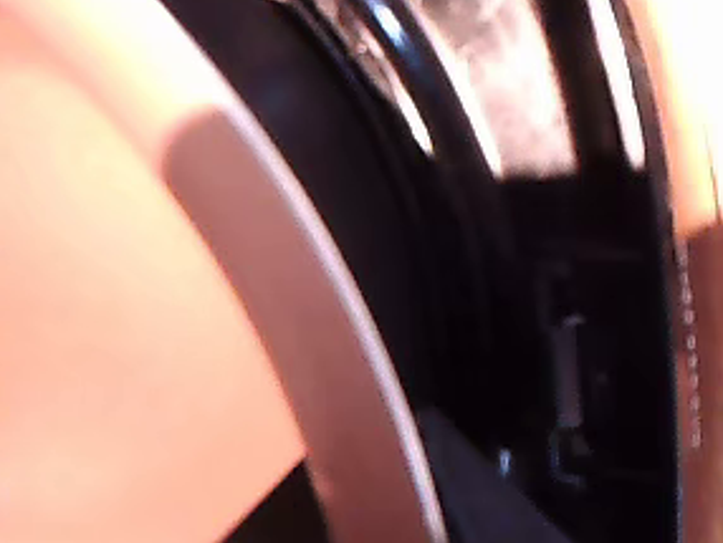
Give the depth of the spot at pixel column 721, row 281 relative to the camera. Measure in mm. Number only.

301

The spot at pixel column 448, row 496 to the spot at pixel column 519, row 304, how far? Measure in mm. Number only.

37

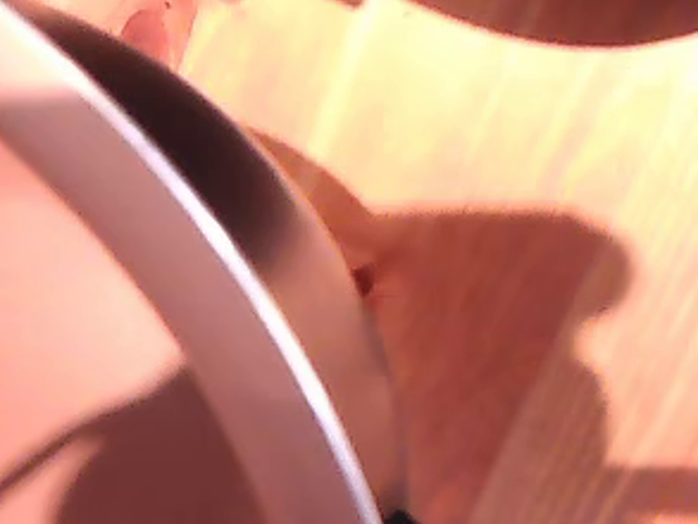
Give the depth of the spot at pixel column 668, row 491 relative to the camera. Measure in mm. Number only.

247

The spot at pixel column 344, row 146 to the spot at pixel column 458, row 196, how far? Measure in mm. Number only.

28

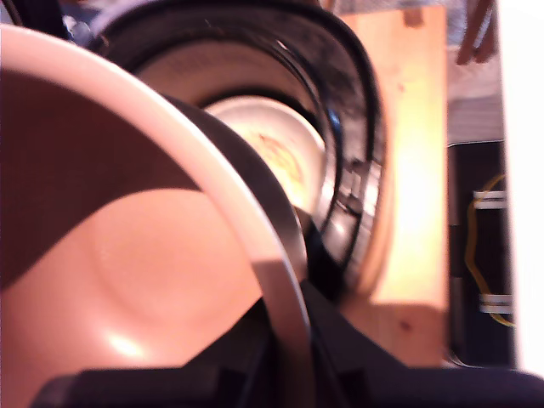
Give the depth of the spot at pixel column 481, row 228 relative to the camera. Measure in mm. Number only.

881

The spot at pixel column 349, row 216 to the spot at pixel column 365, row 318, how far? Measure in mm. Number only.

190

